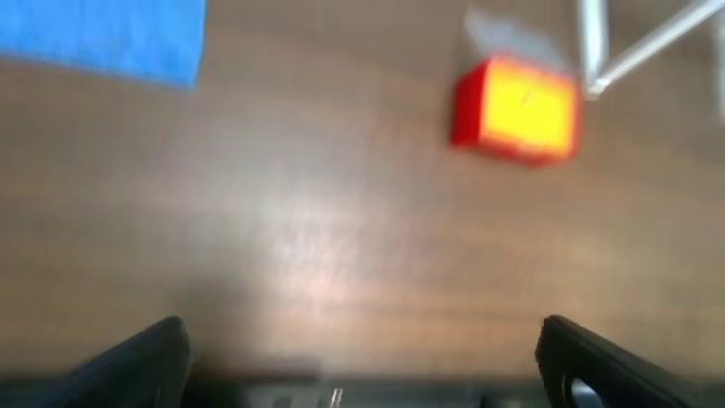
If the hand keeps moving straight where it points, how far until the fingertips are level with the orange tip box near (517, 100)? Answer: 0.32 metres in the pointing direction.
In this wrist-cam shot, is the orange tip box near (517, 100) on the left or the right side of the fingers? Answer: Right, that's it.
